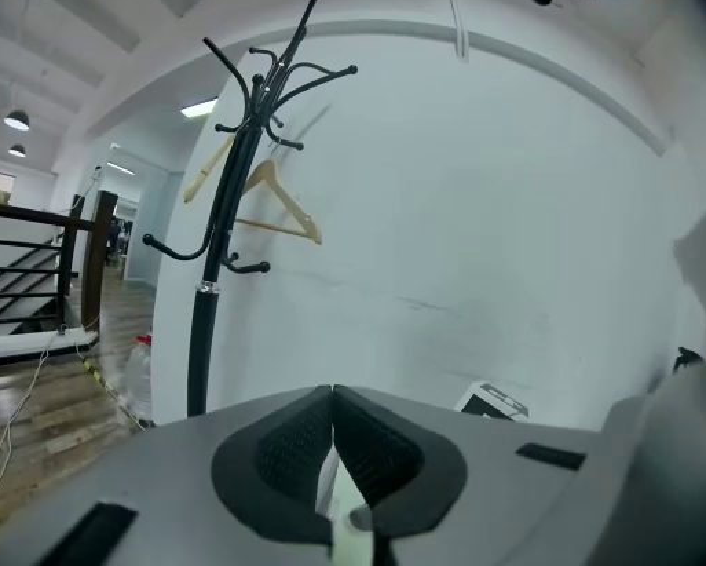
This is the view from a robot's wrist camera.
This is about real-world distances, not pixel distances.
The estimated distance from point <215, 416> to point <169, 365> is 99cm.
Out of point <379, 183> and point <215, 416>, closest to the camera is point <215, 416>.
The range from the camera to point <241, 364> is 61cm.
The estimated distance from point <241, 364> to point <277, 273> is 33cm.
A straight line from point <336, 94> to point <379, 183> would be 43cm long.
The camera sees point <336, 94> at a depth of 61cm.
Relative to the camera, point <299, 97> sits at a depth of 63cm.
